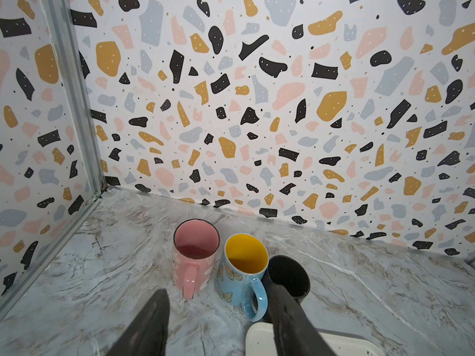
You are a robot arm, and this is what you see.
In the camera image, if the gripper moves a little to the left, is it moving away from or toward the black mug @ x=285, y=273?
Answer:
Away from
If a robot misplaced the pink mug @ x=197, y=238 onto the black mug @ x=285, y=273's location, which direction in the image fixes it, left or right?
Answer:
Left
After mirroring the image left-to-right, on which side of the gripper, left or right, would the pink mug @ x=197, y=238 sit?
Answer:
Right
